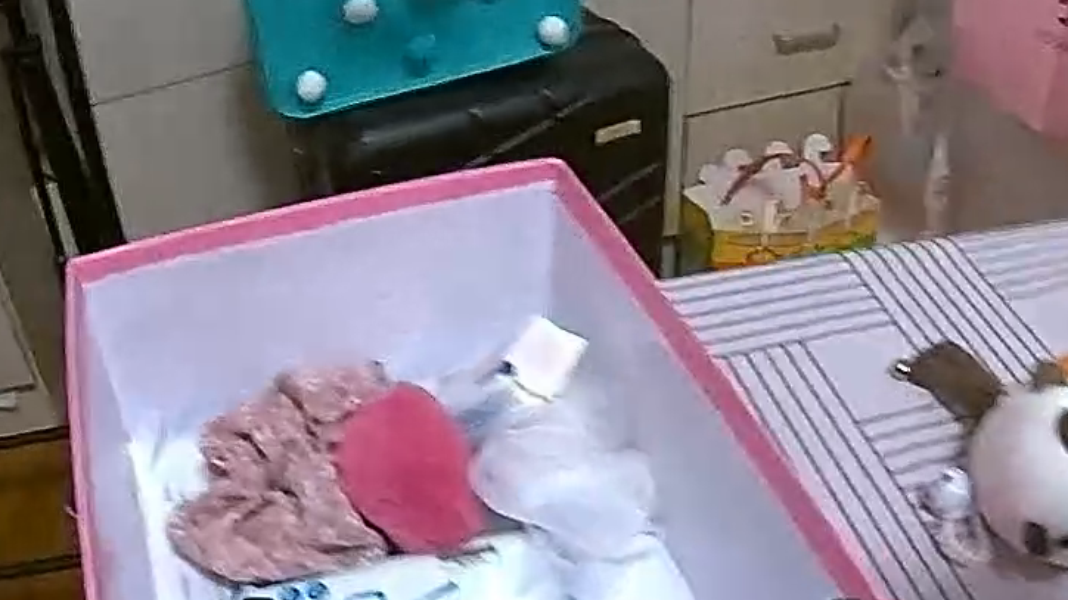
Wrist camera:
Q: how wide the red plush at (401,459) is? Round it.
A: I'd say 5 cm.
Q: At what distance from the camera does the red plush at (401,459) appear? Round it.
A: About 39 cm from the camera.
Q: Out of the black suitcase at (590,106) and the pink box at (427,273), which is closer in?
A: I'd say the pink box.
